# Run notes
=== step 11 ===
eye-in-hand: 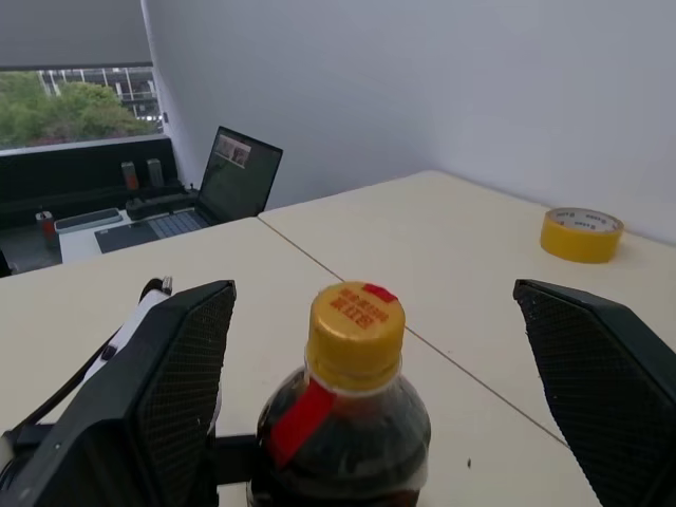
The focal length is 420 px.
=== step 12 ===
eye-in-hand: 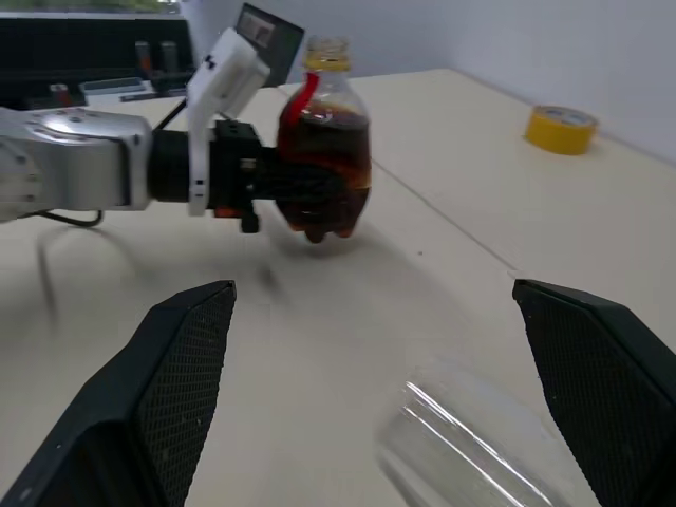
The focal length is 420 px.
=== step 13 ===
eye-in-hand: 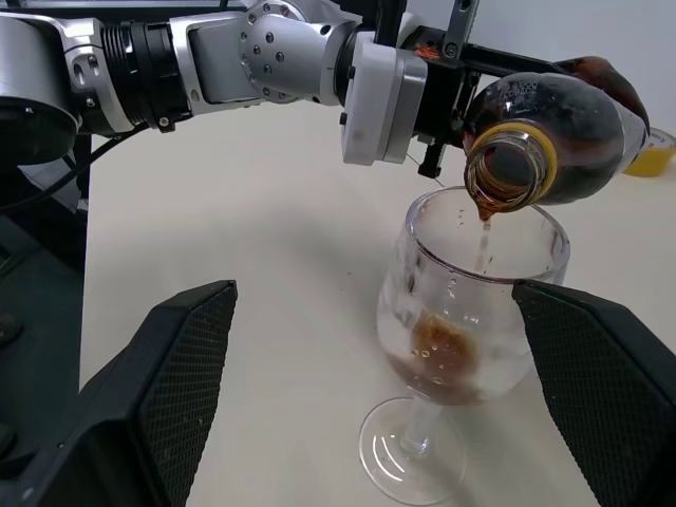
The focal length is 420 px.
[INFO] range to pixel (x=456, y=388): 19 cm
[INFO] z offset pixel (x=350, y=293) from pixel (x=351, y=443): 9 cm
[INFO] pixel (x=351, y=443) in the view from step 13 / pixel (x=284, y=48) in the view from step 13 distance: 23 cm
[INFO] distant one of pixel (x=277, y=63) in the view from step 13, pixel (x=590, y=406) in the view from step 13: pixel (x=277, y=63) in the view from step 13
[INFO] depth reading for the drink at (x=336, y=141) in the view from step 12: 30 cm
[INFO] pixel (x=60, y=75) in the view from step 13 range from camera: 22 cm
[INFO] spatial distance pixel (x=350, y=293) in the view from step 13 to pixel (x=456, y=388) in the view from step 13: 16 cm
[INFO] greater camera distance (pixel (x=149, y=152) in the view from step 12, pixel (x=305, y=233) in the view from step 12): pixel (x=305, y=233) in the view from step 12
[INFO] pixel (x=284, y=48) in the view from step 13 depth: 22 cm
